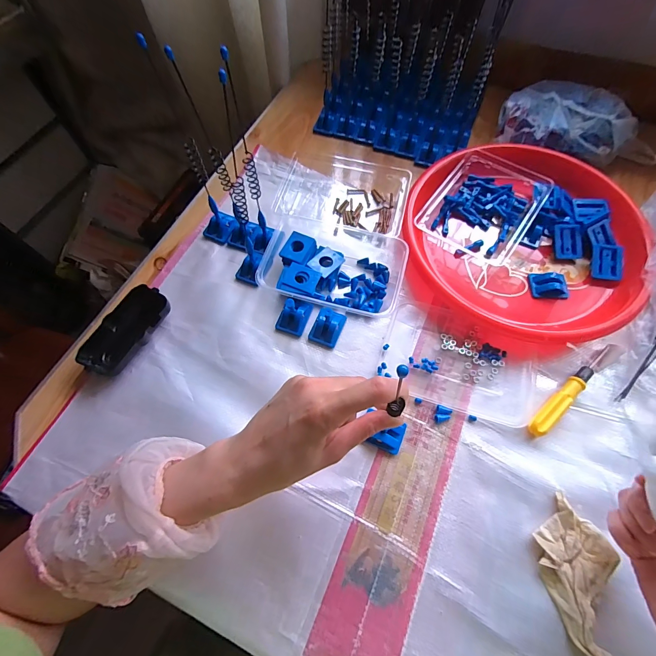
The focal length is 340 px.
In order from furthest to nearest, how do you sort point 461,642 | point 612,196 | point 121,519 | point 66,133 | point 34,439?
1. point 66,133
2. point 612,196
3. point 34,439
4. point 461,642
5. point 121,519

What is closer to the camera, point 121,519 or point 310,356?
point 121,519

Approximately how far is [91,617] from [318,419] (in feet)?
1.117

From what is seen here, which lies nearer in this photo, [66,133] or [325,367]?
[325,367]

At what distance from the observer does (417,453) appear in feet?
1.160

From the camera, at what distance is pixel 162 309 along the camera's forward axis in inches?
15.76

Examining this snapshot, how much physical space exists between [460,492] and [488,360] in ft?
0.474

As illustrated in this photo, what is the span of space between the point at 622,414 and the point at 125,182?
1277mm

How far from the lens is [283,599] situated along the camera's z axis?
302 mm

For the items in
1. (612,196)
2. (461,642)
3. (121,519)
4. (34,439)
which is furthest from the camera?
(612,196)

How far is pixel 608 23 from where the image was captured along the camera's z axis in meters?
0.542

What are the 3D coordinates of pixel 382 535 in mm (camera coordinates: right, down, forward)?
(51, 194, 321)

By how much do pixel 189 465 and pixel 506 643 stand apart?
1.000 feet

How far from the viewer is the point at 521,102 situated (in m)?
0.500

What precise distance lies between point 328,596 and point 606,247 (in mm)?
508

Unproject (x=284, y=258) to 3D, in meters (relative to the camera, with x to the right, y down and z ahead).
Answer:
(-0.055, -0.089, 0.435)

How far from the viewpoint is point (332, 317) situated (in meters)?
0.409

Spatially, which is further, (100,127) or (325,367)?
(100,127)

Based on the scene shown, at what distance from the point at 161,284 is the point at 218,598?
0.342 metres

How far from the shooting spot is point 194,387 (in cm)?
38.0

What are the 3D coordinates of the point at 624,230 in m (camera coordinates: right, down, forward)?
(0.384, -0.127, 0.444)

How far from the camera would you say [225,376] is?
387mm

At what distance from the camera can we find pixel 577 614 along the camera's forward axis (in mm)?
286
